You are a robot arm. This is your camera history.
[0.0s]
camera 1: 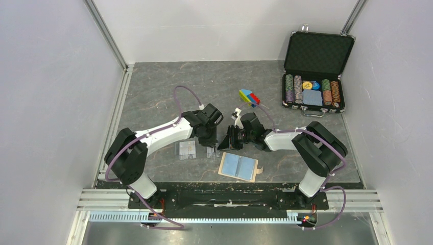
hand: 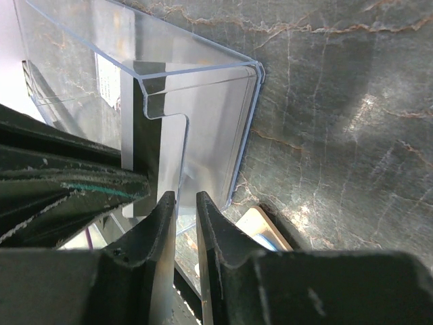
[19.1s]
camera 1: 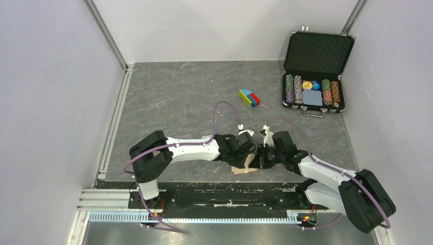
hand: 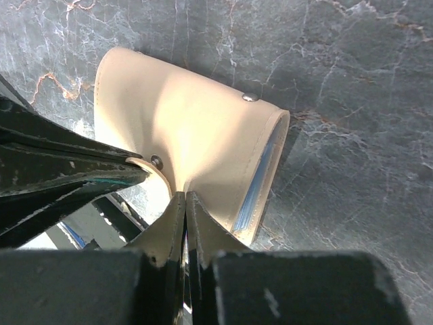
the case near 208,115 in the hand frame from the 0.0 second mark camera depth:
13 cm.
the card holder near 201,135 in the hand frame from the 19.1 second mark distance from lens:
13 cm.
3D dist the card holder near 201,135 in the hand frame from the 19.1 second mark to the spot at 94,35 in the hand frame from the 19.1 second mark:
11 cm.
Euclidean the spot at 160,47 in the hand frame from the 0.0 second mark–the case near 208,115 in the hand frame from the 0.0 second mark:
5 cm.
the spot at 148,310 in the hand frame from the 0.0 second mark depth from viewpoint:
6 cm.
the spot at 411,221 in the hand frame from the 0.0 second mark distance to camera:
11 cm.
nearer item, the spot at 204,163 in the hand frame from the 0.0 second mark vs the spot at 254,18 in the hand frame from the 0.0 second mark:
The spot at 254,18 in the hand frame from the 0.0 second mark.
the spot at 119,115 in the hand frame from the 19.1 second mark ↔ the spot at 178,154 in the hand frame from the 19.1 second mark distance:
4 cm.
